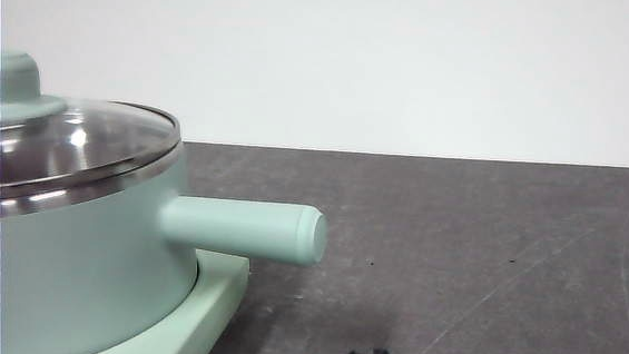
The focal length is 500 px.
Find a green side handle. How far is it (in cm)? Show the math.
Location: (278, 232)
Edge pixels: (160, 213), (325, 238)
Size in pixels = √((325 - 160)² + (238 - 213)²) = 167 px
True size ≈ 8.5 cm
Distance = focal length × true size / size in pixels = 500 × 8.5 / 167 = 25.4 cm
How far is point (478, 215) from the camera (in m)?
0.546
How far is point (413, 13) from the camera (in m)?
0.638
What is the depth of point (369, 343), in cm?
35.3
